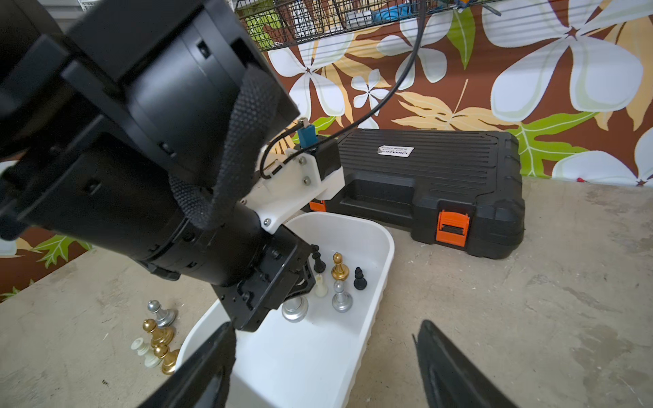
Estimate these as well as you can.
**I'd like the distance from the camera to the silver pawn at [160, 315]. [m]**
0.312

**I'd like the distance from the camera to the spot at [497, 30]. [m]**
0.394

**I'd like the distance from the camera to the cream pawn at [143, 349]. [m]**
0.266

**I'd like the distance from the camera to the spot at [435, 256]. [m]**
0.334

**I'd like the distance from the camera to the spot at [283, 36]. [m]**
0.566

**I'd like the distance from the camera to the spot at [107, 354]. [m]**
0.301

